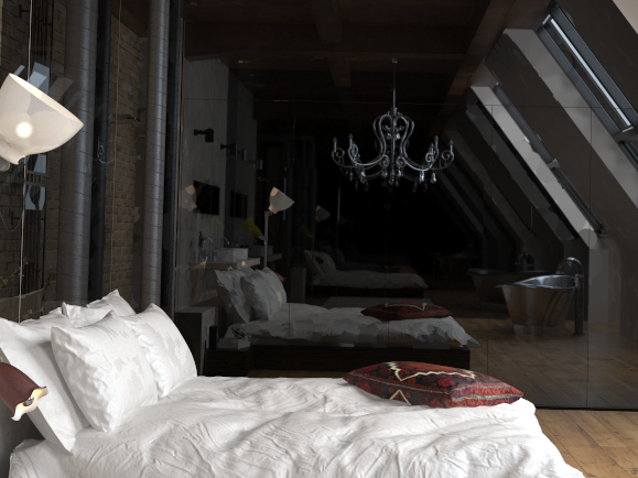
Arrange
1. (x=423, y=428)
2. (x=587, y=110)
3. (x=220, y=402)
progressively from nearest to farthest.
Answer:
(x=423, y=428) → (x=220, y=402) → (x=587, y=110)

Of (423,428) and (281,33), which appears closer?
(423,428)

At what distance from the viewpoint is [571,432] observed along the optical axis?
5652 mm

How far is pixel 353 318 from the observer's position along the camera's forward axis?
652 cm

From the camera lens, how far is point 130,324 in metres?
4.32

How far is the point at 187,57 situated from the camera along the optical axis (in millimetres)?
6584

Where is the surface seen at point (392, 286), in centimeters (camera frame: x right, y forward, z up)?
(49, 650, -32)

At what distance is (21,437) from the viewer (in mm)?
3810

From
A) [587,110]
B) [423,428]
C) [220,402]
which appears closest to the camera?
[423,428]

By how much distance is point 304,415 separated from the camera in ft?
12.6

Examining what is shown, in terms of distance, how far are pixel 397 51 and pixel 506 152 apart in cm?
100

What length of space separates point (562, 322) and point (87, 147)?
128 inches

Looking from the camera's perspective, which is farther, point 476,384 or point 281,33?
point 281,33

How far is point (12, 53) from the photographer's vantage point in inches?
162

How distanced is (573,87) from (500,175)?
0.77 metres

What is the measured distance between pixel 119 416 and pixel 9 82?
1.29 metres

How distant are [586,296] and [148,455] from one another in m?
3.84

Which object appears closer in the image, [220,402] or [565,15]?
[220,402]

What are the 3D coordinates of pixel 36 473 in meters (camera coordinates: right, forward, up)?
(-0.94, 3.37, -0.78)

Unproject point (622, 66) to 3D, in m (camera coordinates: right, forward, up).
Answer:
(2.03, 6.40, 1.15)

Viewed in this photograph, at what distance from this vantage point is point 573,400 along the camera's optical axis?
6429 mm

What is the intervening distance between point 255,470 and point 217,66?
3788 millimetres

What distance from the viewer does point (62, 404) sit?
349 cm
